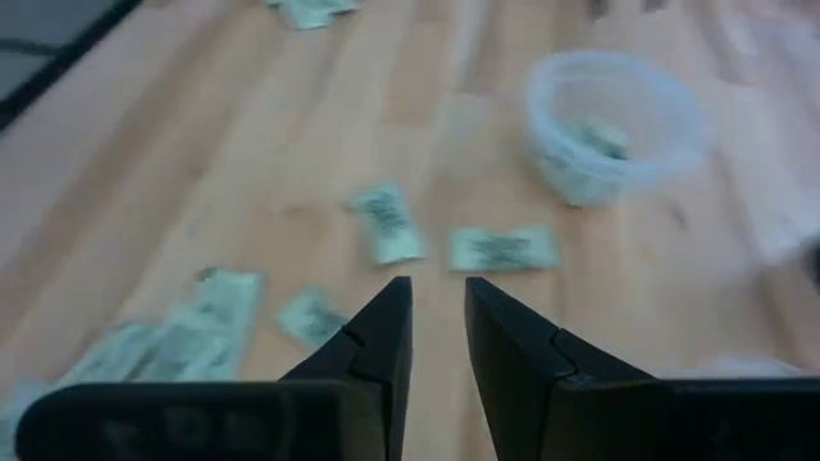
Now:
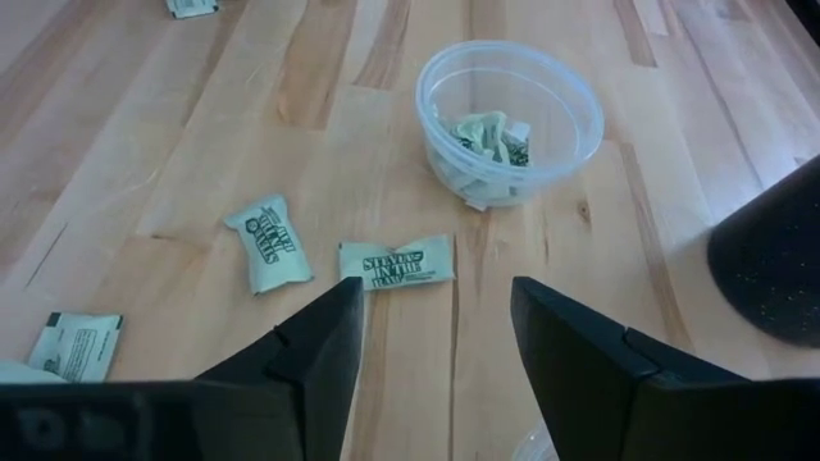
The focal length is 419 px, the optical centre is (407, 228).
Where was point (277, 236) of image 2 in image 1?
[395, 217]
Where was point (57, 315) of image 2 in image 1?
[211, 270]
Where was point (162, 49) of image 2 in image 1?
[287, 55]
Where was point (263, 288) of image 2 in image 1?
[382, 261]
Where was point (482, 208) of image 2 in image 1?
[581, 204]
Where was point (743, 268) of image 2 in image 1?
out of view
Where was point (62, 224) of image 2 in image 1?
[211, 196]
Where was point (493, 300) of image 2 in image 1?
[595, 289]
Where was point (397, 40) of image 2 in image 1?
[493, 54]
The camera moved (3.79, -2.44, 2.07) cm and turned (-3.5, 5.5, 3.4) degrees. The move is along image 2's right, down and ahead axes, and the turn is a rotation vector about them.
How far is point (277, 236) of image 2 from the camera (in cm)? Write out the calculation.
In image 1: (395, 217)
Lens distortion: small
With the camera's turn undone = (395, 217) rotated by (3.5, -5.5, -3.4) degrees = (353, 193)
Parallax in x = 353 − 277 = 76 px
Pixels from centre = 353 − 407 = -54 px
Depth = (focal length × move right − pixels from centre × move ahead) / parallax = (419 × 3.79 − (-54) × 2.07) / 76 = (1588.01 − (-111.78)) / 76 = 1699.79 / 76 = 22.4 cm
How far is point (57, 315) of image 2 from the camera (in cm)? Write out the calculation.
In image 1: (211, 270)
Lens distortion: small
With the camera's turn undone = (211, 270) rotated by (3.5, -5.5, -3.4) degrees = (163, 259)
Parallax in x = 163 − 57 = 106 px
Pixels from centre = 163 − 407 = -244 px
Depth = (focal length × move right − pixels from centre × move ahead) / parallax = (419 × 3.79 − (-244) × 2.07) / 106 = (1588.01 − (-505.08)) / 106 = 2093.09 / 106 = 19.7 cm
